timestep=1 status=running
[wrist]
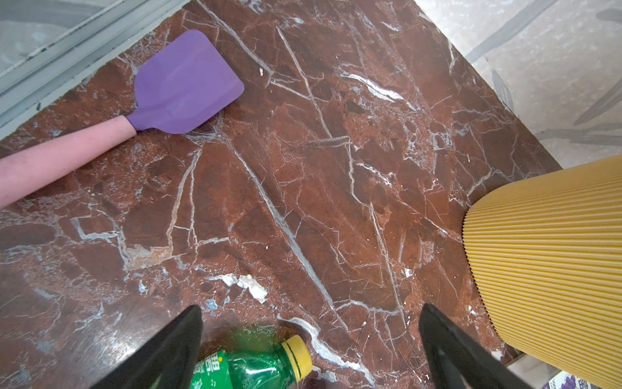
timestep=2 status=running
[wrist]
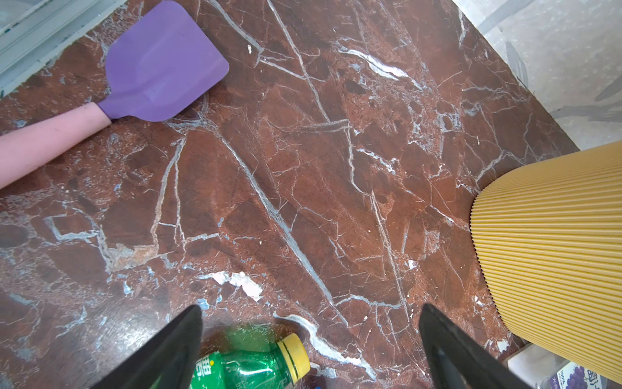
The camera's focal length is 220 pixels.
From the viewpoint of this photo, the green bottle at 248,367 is 0.167 m away.
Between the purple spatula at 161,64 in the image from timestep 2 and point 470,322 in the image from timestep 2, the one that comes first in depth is the purple spatula at 161,64 in the image from timestep 2.
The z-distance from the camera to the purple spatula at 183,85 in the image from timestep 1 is 0.199 m.
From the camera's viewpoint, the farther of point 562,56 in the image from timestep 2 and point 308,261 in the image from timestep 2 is point 562,56 in the image from timestep 2.
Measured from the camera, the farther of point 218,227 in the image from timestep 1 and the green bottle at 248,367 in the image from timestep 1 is point 218,227 in the image from timestep 1.
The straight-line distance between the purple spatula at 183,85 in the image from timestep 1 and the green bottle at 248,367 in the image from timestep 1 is 0.233 m.
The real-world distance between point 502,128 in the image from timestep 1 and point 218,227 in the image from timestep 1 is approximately 0.480 m.
